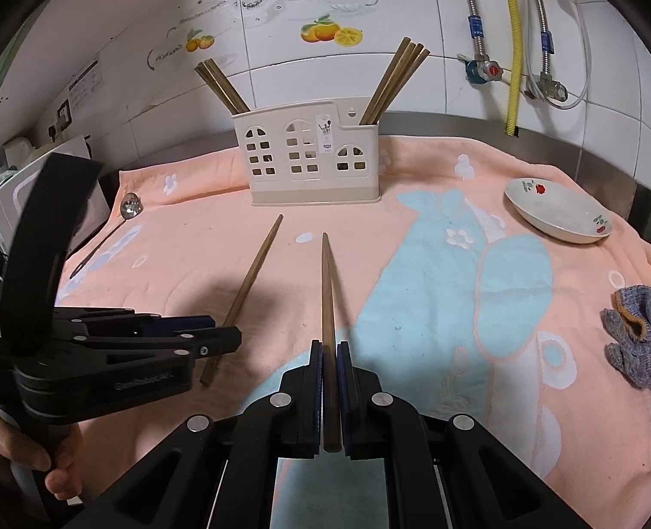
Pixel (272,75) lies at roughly 36.8 cm from the camera.
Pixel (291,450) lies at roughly 6.1 cm from the camera.
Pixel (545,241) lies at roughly 24.3 cm from the camera.
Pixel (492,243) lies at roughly 25.0 cm from the camera.
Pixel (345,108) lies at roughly 32.7 cm from the camera.
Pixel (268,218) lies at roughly 34.6 cm from the camera.
